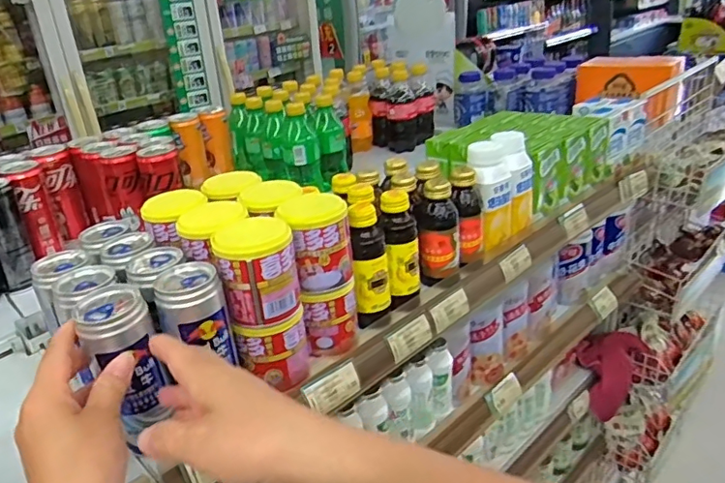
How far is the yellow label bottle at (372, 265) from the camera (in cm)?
54.3
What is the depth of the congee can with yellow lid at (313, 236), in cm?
49.9
